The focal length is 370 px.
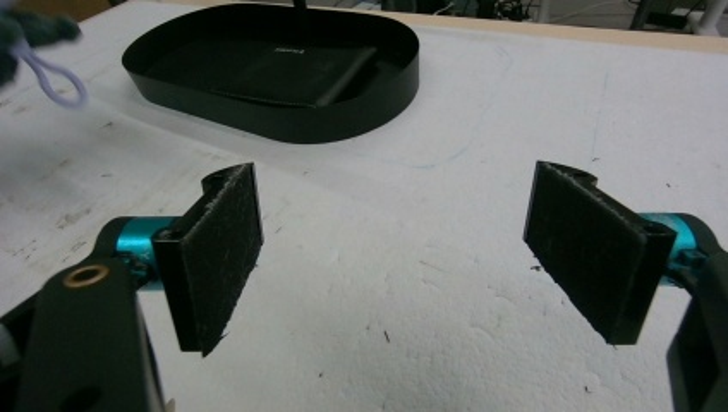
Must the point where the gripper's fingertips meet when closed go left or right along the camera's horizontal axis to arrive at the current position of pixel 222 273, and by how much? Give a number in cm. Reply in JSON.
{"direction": "left", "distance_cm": 4.1}

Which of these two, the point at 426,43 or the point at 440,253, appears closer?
the point at 440,253

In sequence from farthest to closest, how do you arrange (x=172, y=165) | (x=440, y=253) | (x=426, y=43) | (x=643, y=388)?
(x=426, y=43), (x=172, y=165), (x=440, y=253), (x=643, y=388)

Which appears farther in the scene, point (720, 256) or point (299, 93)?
point (299, 93)

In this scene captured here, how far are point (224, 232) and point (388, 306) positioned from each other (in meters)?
0.105

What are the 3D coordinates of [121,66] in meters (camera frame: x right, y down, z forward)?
(-0.271, -0.156, 0.414)

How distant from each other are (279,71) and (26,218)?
0.209 meters

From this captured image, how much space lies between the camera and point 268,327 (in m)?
0.173

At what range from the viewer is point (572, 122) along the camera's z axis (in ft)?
0.806

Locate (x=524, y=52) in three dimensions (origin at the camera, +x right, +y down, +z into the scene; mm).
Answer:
(139, -132, 320)

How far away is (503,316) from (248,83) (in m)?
0.261

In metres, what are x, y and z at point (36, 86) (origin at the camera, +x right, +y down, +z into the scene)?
(-0.357, -0.130, 0.405)

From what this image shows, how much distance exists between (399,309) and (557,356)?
0.218 feet

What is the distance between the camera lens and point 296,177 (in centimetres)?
24.4

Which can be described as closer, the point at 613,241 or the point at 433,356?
the point at 613,241

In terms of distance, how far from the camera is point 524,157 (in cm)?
23.0

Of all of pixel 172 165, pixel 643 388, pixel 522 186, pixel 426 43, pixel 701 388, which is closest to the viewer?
pixel 701 388

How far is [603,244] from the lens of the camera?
0.080 meters

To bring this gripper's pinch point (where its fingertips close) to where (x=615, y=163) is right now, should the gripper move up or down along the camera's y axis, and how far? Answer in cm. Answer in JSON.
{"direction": "up", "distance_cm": 3.1}

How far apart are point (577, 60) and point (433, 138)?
0.492 feet

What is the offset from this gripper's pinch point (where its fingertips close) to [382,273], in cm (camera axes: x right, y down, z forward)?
(0.0, 2.7, 7.3)

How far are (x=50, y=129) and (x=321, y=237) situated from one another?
301mm

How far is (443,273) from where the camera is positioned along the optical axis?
18.1 centimetres

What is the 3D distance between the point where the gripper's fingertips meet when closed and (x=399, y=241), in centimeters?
8.7

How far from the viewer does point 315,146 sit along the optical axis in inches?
10.39

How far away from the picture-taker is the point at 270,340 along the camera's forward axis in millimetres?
169

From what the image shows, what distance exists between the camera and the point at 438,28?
37.5 cm
